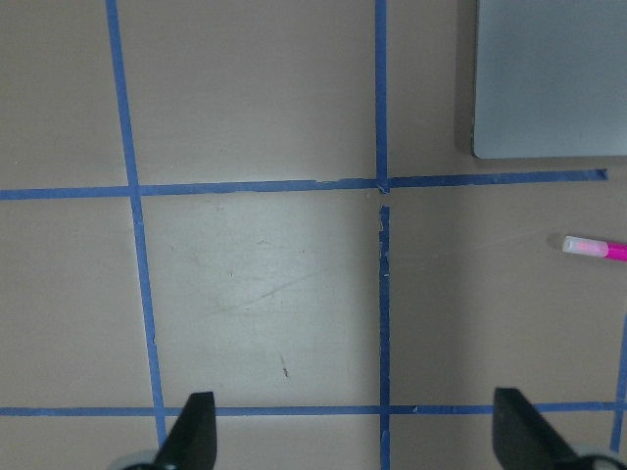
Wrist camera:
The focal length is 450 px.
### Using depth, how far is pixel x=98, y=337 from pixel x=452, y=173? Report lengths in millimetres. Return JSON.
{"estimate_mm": 397}

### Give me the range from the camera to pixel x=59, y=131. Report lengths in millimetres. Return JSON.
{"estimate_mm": 435}

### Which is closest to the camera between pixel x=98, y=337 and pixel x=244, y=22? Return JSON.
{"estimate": "pixel x=244, y=22"}

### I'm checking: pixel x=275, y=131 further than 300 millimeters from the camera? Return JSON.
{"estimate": true}

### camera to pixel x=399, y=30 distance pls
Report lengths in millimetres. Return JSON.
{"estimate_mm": 402}

